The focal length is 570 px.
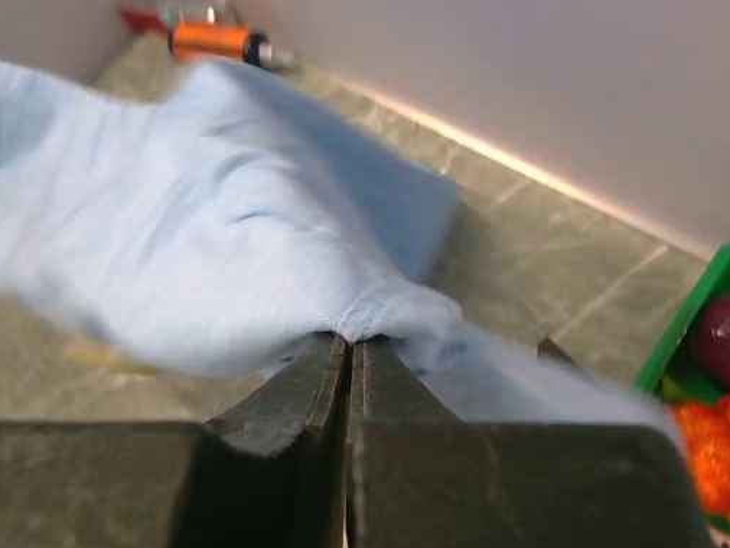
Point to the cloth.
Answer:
(189, 209)

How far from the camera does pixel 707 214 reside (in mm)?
476

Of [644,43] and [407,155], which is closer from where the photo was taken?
[644,43]

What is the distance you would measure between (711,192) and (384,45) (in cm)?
34.7

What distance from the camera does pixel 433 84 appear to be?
59.6 cm

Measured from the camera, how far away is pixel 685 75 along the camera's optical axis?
1.211 feet

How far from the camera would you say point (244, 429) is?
0.073 meters

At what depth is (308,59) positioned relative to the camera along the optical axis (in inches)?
29.09

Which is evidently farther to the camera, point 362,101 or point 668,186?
point 362,101

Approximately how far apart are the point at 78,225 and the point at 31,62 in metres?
0.738

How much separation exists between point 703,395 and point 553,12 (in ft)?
1.092

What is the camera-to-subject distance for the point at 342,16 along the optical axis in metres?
0.602

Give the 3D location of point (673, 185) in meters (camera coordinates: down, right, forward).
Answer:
(-0.076, 0.262, 0.474)

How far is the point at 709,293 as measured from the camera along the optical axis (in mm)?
456

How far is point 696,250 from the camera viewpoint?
0.526 metres

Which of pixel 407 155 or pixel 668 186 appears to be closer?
pixel 668 186

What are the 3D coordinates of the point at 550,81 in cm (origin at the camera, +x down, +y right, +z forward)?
(-16.2, 15.6, 46.7)

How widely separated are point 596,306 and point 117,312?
459 millimetres
